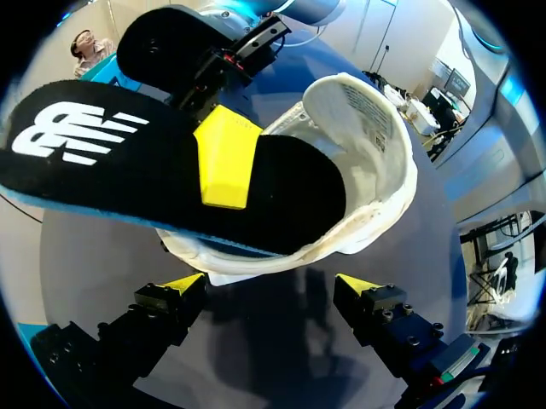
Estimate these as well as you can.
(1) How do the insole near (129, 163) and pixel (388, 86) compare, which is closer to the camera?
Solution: The insole near (129, 163) is the nearer one.
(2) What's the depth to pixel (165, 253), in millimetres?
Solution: Depth: 180 millimetres.
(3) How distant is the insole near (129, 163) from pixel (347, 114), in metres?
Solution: I'd say 0.102 metres.
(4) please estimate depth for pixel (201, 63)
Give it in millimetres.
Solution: 82 millimetres or so.
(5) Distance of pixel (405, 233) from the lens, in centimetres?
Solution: About 20.1 centimetres.
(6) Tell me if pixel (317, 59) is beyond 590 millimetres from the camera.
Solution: No.
